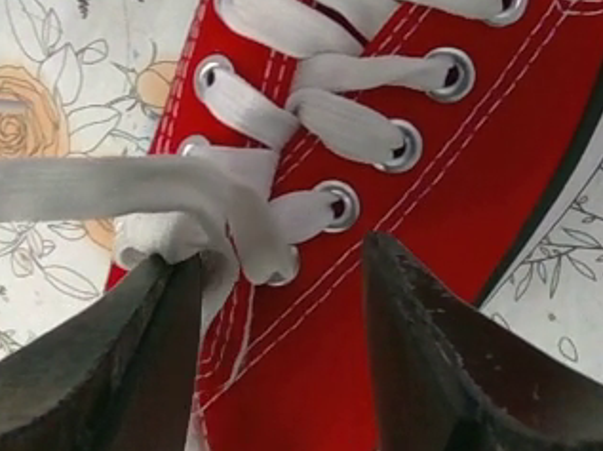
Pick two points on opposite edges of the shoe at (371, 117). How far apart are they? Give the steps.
Real size: about 8.0 cm
Opposite edges: (184, 52), (577, 189)
Size in the image = sqrt((577 - 184)^2 + (189 - 52)^2) = 416 px
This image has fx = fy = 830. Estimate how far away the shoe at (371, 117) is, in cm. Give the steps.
Distance from the camera = focal length * real size / size in the image = 830 * 8.0 / 416 = 16.0 cm
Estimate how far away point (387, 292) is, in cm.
11.3
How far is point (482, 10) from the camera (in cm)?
14.1
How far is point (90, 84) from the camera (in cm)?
23.3
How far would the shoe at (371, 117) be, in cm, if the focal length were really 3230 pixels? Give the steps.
Distance from the camera = focal length * real size / size in the image = 3230 * 8.0 / 416 = 62.1 cm
